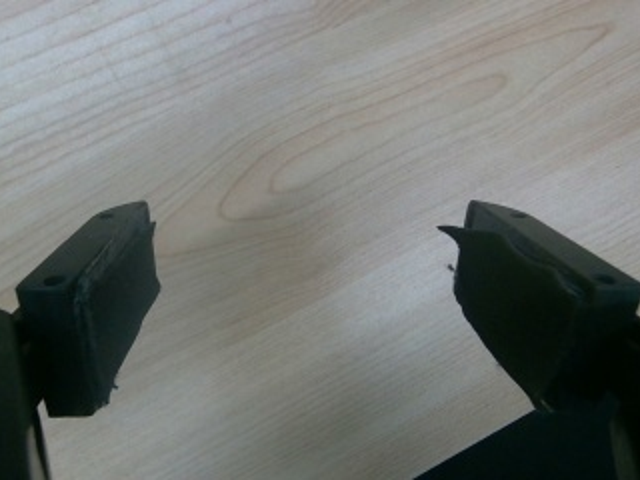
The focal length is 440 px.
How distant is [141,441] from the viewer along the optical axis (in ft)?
0.524

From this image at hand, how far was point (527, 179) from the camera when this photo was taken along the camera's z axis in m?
0.183

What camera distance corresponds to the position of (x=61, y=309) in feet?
0.215

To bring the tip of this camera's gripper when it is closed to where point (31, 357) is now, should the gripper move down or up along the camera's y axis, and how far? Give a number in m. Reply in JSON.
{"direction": "down", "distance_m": 0.024}

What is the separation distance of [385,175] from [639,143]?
10.8cm

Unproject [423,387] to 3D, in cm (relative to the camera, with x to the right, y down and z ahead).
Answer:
(4.1, 5.9, 17.8)

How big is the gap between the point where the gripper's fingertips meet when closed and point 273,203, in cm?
6.1

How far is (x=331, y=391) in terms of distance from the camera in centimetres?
17.2

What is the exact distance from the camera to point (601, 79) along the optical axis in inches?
7.38

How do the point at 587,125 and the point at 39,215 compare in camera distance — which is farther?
the point at 587,125

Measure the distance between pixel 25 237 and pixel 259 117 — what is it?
9.9 cm

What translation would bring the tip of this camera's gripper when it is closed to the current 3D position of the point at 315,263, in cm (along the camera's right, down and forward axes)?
(0.3, 1.4, 6.2)

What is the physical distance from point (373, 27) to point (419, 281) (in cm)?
10.1

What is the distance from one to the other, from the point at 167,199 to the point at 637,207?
19.1 cm

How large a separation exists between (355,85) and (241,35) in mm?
48

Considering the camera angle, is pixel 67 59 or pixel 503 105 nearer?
pixel 67 59

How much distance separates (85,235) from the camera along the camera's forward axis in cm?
8.4

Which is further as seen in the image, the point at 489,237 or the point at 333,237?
the point at 333,237

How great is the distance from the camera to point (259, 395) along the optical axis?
0.548ft

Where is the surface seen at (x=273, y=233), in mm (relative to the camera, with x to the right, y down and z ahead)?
(-18, -3, 166)

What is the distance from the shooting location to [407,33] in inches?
6.82

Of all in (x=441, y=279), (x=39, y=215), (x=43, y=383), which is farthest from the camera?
(x=441, y=279)

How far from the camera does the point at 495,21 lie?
17.9 centimetres

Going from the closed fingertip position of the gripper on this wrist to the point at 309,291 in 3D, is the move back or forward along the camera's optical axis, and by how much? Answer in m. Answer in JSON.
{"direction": "forward", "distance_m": 0.062}

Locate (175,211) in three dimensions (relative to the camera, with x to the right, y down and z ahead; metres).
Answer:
(-0.055, -0.011, 0.160)

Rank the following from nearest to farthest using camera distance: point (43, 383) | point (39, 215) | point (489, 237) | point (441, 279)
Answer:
point (43, 383) → point (489, 237) → point (39, 215) → point (441, 279)

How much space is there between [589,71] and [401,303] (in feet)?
0.399
